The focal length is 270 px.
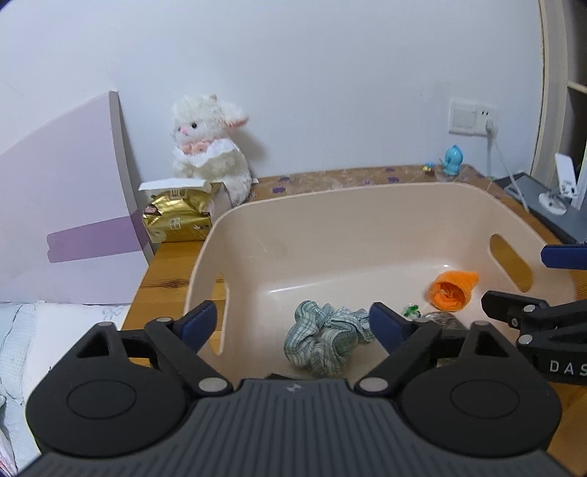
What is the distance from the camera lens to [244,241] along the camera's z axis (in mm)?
286

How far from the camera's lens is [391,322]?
0.115 metres

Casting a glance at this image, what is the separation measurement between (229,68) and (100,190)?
0.399 metres

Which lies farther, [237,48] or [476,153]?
[476,153]

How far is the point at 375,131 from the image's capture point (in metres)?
0.587

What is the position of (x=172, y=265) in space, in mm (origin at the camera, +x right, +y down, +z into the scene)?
(-192, 42, 399)

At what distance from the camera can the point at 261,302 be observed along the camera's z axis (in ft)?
1.033

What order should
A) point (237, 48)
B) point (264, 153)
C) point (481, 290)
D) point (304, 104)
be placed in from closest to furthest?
point (481, 290)
point (237, 48)
point (304, 104)
point (264, 153)

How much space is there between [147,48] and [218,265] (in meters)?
0.538

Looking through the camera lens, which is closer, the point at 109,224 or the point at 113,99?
the point at 113,99

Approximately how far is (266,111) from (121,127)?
1.164 ft

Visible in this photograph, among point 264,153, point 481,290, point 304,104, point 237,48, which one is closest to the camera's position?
point 481,290

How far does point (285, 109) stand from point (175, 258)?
14.98 inches

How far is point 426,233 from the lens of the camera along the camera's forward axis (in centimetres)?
30.9

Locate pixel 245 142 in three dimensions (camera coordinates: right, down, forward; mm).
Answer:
(-111, -216, 584)

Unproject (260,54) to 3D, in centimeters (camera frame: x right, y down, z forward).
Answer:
(-7.1, -37.9, 47.1)

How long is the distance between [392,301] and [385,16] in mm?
575

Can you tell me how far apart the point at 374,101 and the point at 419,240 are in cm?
38.7

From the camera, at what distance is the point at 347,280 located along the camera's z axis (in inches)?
12.95

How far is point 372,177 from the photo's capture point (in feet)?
1.925

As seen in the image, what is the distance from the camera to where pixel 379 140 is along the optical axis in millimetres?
598

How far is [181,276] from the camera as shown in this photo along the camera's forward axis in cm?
37.4

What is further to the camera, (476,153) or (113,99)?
(476,153)
